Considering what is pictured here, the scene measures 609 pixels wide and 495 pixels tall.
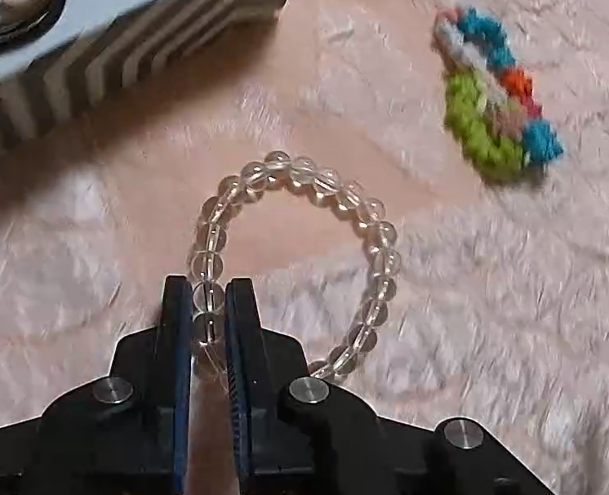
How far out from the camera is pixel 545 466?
147mm

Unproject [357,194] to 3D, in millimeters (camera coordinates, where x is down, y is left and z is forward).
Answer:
(-15, -16, 150)

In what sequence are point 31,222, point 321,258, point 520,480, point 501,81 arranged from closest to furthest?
point 520,480 < point 31,222 < point 321,258 < point 501,81

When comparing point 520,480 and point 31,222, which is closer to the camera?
point 520,480

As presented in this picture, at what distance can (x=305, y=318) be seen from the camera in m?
0.137

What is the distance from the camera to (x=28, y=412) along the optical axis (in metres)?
0.110

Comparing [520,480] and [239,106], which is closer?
[520,480]

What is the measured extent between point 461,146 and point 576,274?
0.215 feet

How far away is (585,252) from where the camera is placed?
0.172 metres

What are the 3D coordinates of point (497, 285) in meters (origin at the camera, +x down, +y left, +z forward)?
(0.014, -0.064, 0.157)

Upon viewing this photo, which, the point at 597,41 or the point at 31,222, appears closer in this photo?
the point at 31,222

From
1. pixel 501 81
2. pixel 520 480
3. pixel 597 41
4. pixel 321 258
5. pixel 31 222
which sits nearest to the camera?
pixel 520 480

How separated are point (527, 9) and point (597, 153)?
0.074m

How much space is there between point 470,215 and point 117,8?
135 millimetres

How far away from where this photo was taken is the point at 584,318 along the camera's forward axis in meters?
0.165

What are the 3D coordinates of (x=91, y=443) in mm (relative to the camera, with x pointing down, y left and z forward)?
(31, 31, 68)

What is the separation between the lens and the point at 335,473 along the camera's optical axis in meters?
0.069

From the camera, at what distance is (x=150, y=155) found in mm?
135

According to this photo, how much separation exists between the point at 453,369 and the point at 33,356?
118 mm

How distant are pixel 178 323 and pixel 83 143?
0.065 metres

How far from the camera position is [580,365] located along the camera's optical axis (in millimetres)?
159

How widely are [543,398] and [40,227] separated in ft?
0.543

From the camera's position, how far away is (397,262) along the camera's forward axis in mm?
148
